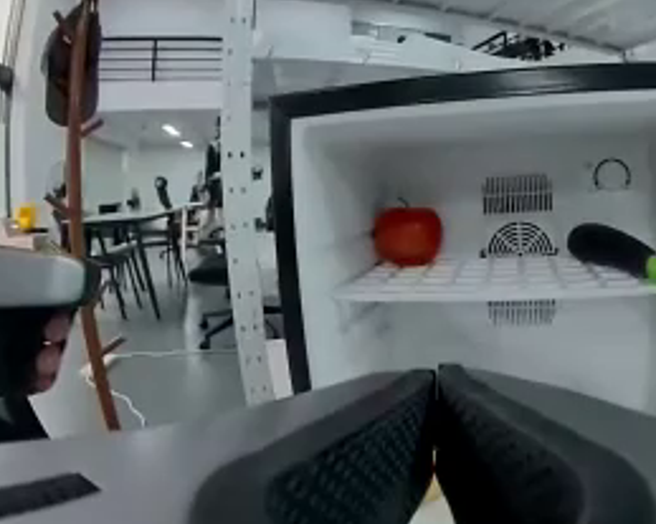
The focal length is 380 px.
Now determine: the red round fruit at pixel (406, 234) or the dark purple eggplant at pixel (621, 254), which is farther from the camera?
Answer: The red round fruit.
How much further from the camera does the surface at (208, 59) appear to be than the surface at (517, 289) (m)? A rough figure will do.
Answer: About 5.39 m.
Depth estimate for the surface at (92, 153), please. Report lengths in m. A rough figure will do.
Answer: About 6.34 m.
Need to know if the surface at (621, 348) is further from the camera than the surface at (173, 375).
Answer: No.
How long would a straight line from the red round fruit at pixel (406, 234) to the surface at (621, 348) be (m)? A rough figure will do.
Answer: About 0.32 m.
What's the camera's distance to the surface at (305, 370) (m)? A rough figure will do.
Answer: About 0.36 m.
